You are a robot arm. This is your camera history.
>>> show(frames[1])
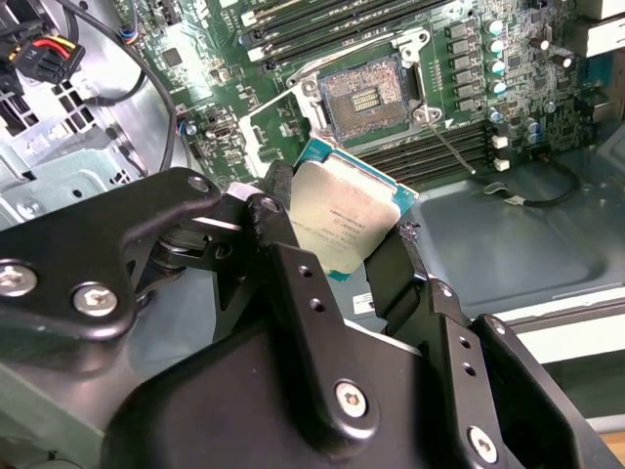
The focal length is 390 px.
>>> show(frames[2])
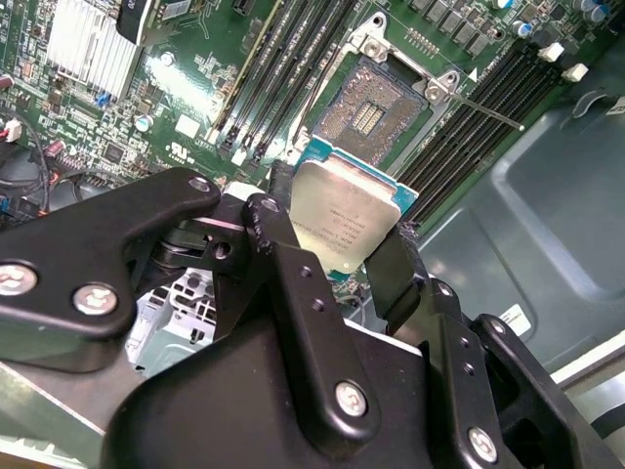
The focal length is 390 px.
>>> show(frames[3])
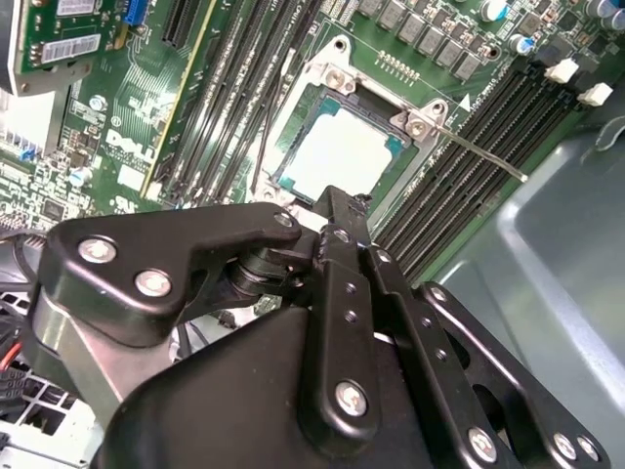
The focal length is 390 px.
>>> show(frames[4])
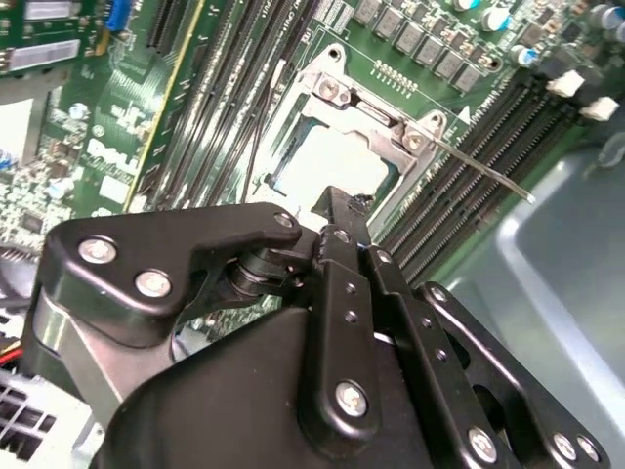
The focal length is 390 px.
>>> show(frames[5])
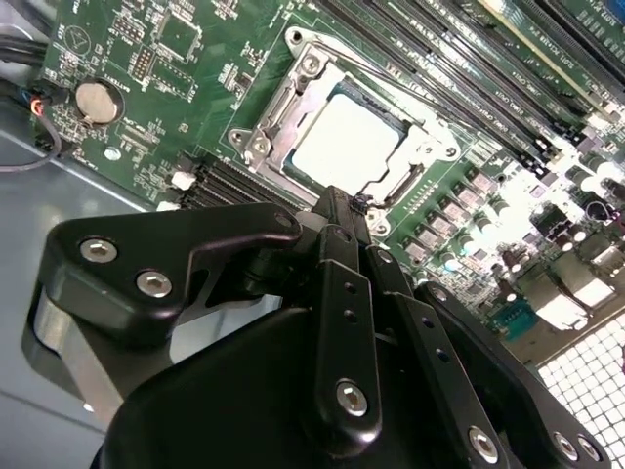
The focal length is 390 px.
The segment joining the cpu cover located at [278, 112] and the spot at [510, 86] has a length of 108 mm.
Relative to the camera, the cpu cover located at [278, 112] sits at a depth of 185 mm.
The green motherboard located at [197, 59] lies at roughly 181 mm from the camera.
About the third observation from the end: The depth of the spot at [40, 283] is 67 mm.
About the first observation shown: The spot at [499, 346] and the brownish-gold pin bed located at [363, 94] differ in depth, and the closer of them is the spot at [499, 346].
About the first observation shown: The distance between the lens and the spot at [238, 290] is 99 mm.
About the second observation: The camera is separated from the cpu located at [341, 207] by 143 mm.
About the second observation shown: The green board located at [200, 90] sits 239 mm from the camera.
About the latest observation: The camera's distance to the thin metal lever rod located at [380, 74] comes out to 178 mm.
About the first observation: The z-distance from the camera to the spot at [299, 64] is 271 mm.
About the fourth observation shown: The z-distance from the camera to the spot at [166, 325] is 67 mm.
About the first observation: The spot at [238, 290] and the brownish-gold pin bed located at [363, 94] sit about 223 mm from each other.
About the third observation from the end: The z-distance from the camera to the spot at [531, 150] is 192 mm.
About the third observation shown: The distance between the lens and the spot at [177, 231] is 83 mm.
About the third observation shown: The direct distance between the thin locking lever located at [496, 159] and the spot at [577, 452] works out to 148 mm.
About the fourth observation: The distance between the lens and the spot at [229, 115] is 180 mm.
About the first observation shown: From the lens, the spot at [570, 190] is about 267 mm away.
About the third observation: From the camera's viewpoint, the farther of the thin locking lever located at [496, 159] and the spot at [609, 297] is the thin locking lever located at [496, 159].
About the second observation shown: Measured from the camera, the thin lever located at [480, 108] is 238 mm away.
